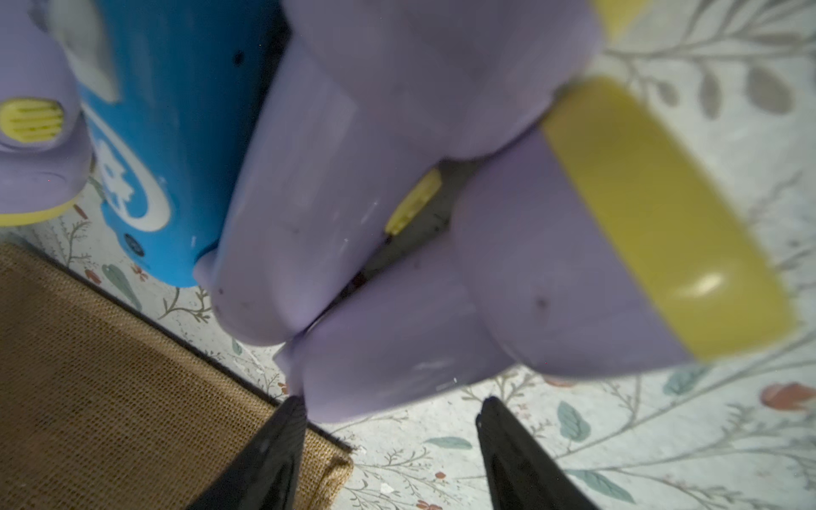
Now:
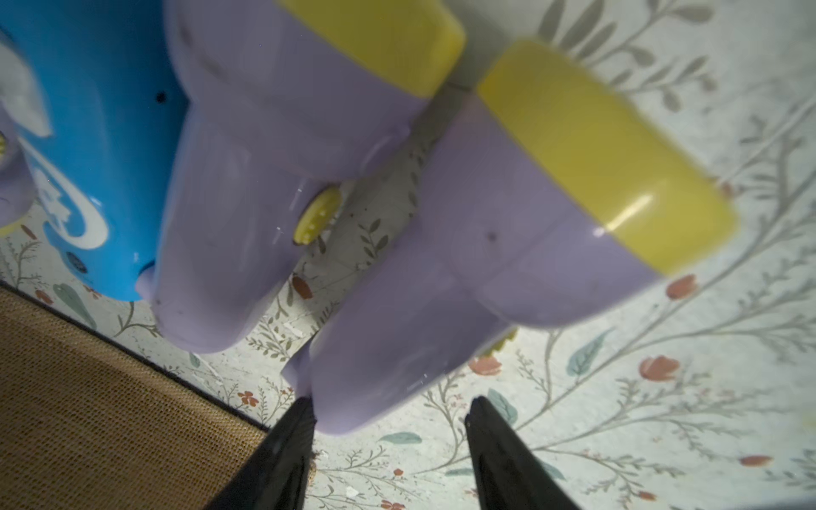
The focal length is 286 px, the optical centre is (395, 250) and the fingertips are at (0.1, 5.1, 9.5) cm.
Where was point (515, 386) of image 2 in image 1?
[594, 400]
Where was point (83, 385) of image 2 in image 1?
[128, 367]
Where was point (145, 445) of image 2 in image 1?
[187, 430]
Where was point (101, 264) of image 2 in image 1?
[160, 247]
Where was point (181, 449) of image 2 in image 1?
[221, 436]
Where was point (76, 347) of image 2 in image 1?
[121, 329]
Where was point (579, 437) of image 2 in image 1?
[662, 461]
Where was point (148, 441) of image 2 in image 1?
[190, 427]
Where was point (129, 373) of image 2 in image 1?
[171, 357]
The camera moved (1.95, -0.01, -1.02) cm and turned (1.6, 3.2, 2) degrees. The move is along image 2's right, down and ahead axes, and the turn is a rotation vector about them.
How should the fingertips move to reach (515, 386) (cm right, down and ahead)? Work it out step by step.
In image 1: (594, 400)
Lens distortion: small
Without the rotation = (594, 400) rotated by (-1.6, -3.2, -2) degrees = (579, 398)
Parallax in x = 579 − 515 = 64 px
Pixels from centre = 579 − 395 = 184 px
Depth = (focal length × move right − pixels from centre × move ahead) ÷ parallax = (286 × 1.95 − 184 × (-1.02)) ÷ 64 = (557.7 − (-187.68)) ÷ 64 = 745.38 ÷ 64 = 11.6 cm
Right of the camera ≈ 4.9 cm
Down from the camera ≈ 5.2 cm
From the fingertips = (right, down, depth) − fingertips = (4.9, 5.2, 11.6) − (0.1, 5.1, 9.5) = (4.8, 0.1, 2.1) cm
Between the fingers? no
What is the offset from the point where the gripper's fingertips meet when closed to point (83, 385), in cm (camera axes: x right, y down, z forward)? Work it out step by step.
In image 1: (128, 367)
Lens distortion: small, but non-square pixels can throw off triangulation
Estimated depth ≈ 16.6 cm
Right of the camera ≈ -18.2 cm
Down from the camera ≈ 7.4 cm
From the fingertips = (right, down, depth) − fingertips = (-18.2, 7.4, 16.6) − (0.1, 5.1, 9.5) = (-18.3, 2.3, 7.1) cm
Between the fingers? no
